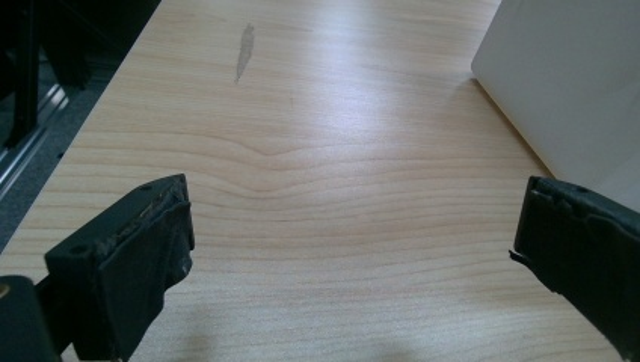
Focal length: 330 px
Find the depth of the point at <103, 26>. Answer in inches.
44.5 in

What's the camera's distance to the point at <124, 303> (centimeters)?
6.2 cm

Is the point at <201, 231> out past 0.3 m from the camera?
No

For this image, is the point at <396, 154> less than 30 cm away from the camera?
Yes

